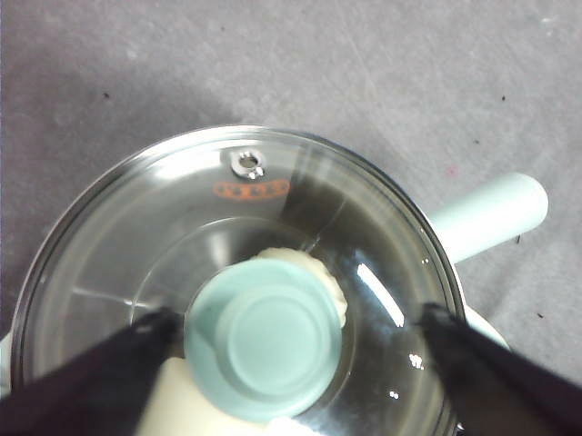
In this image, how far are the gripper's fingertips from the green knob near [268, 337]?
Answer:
2.0cm
